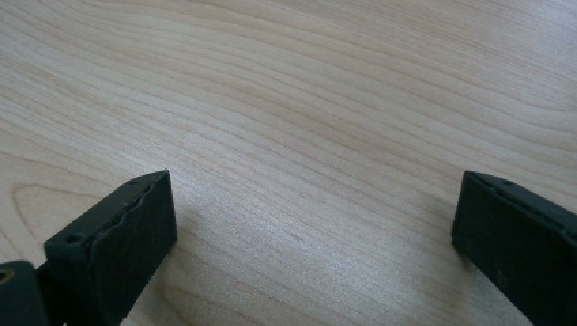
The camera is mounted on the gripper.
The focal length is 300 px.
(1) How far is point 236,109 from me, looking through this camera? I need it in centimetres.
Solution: Estimated at 11.8 cm.
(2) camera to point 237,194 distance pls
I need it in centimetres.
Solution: Approximately 10.2 cm.
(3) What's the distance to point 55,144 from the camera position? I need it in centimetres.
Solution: Approximately 11.2 cm.
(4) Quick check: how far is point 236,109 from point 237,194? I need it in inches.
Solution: Somewhere around 1.4 in.
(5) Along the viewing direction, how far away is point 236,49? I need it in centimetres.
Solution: Maybe 13.4 cm.
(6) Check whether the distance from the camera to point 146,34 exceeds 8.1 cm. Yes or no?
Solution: Yes
